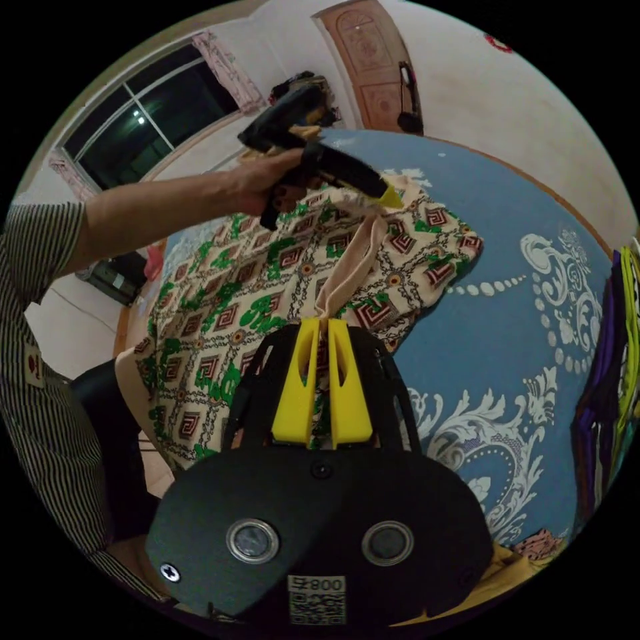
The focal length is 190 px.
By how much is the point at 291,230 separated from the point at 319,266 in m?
0.15

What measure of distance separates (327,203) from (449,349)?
0.39m

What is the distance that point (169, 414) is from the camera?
10.27 inches

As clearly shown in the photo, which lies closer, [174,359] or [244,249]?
[174,359]

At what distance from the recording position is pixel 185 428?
240mm

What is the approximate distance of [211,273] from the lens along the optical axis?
41.2 centimetres

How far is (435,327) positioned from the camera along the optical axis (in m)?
0.21

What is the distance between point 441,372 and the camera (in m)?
0.18

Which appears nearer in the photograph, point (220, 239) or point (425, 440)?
point (425, 440)

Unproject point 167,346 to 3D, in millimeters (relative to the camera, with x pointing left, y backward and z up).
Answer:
(359, -342, -46)

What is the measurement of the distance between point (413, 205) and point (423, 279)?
0.19 m

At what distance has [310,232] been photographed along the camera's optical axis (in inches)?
13.72

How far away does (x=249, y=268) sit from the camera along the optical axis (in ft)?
1.19

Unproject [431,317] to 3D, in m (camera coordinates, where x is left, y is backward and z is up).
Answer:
(-0.137, -0.214, 0.012)

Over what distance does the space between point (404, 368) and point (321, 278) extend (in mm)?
178

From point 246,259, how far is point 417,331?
1.192 ft

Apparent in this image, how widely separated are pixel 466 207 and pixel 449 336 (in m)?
0.29

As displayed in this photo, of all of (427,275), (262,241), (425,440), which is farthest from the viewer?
(262,241)

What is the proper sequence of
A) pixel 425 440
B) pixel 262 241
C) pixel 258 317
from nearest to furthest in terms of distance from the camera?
pixel 425 440 → pixel 258 317 → pixel 262 241

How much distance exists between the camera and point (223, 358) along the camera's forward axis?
11.01 inches

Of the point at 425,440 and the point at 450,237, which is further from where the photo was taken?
the point at 450,237

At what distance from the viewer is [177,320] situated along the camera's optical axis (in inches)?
14.74

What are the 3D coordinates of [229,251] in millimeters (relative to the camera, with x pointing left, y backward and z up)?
(242, -429, 195)
